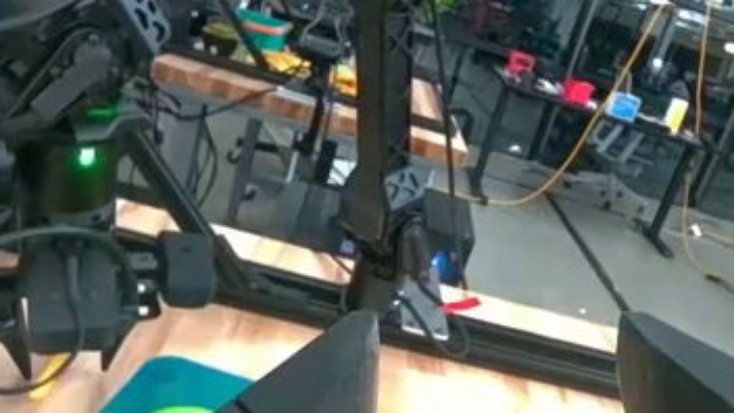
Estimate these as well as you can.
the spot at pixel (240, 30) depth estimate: 1799 mm
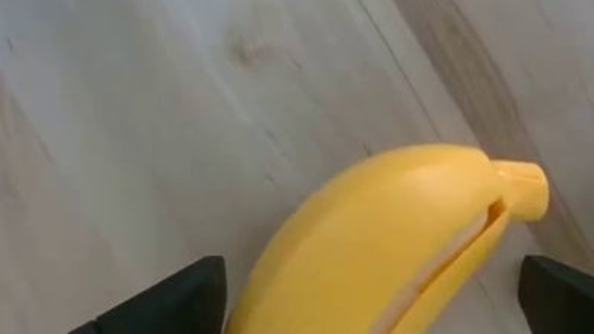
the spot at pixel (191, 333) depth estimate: 85 mm
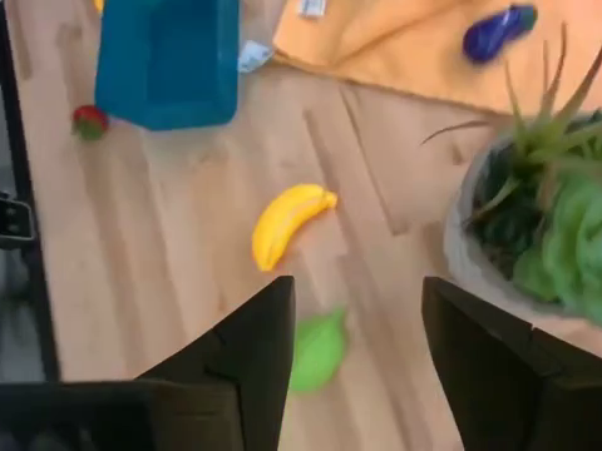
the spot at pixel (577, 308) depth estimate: 201 mm
